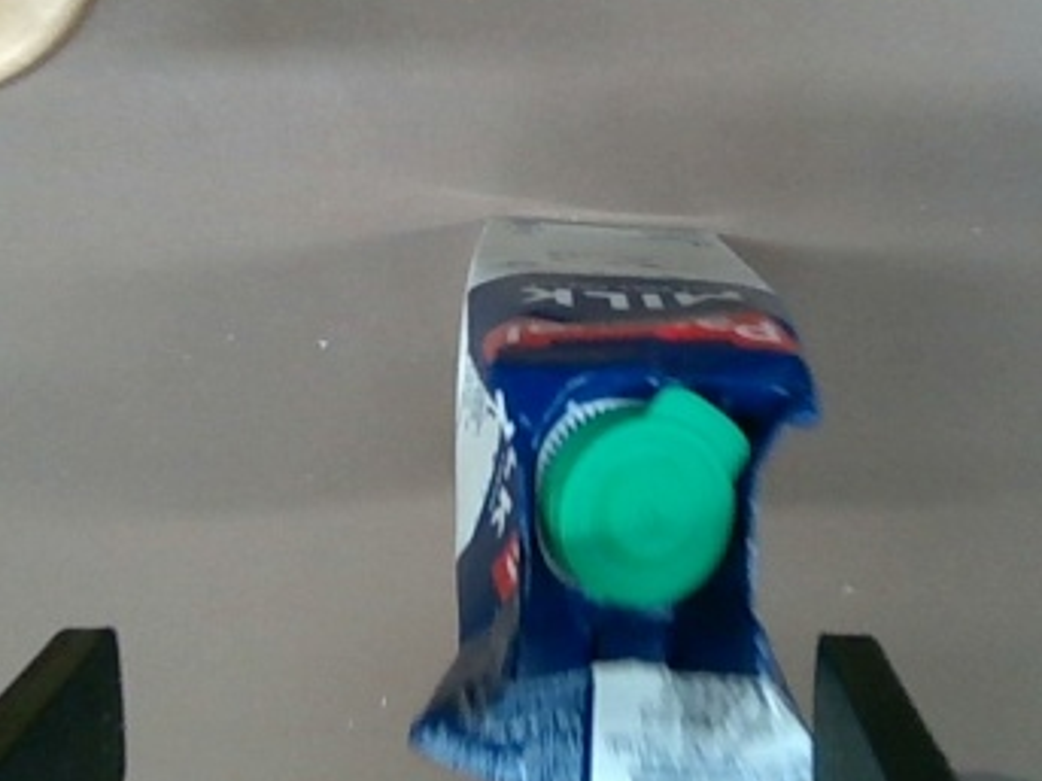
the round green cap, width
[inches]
I'd estimate 1.4 inches.
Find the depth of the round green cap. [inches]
About 7.3 inches from the camera.
